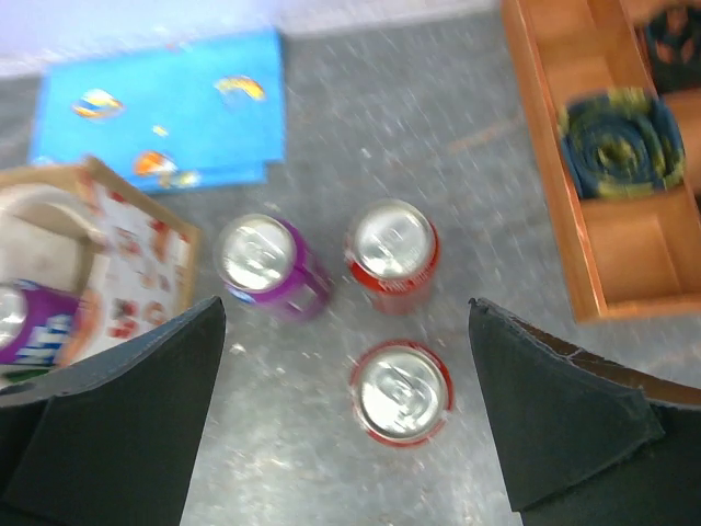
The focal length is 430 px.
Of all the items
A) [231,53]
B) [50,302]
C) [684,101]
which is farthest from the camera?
[231,53]

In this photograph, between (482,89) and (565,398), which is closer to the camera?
(565,398)

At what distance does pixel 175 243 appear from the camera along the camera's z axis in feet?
1.336

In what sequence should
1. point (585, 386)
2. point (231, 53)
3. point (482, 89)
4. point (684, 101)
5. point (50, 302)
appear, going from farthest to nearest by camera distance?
point (231, 53)
point (482, 89)
point (684, 101)
point (50, 302)
point (585, 386)

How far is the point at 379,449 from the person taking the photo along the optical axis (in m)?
0.351

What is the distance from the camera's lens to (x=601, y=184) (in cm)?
33.2

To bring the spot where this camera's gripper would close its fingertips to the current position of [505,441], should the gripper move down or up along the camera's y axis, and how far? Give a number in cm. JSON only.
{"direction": "down", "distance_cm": 3.1}

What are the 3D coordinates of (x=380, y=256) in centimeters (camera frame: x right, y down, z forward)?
(2.0, -0.5, 28.0)

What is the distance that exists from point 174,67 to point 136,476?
1.640 feet

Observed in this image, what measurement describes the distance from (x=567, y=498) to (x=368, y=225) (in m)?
0.218

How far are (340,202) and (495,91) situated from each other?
7.62 inches

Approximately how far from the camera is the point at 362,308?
0.387 m

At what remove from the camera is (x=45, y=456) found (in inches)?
2.42

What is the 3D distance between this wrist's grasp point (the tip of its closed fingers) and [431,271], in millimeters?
149

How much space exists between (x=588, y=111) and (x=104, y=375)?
1.268ft

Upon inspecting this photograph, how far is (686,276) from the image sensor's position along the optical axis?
0.341 meters

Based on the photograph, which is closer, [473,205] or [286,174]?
[473,205]

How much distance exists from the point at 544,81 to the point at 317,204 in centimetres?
23.2

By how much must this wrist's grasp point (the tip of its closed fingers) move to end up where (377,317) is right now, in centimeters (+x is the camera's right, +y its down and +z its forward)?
(2.6, 3.0, 23.3)

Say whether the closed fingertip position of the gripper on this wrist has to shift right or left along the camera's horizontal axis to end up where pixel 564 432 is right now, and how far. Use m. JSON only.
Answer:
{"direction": "right", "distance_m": 0.045}

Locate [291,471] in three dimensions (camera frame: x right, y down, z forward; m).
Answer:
(-0.049, 0.173, 0.356)

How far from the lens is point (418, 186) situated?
412mm

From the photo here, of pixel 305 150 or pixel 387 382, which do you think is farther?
pixel 305 150

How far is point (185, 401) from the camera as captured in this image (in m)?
0.114

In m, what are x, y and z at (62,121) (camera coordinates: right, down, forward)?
(-0.327, -0.163, 0.482)

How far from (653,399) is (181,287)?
39.9 centimetres

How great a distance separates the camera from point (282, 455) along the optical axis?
1.183 feet
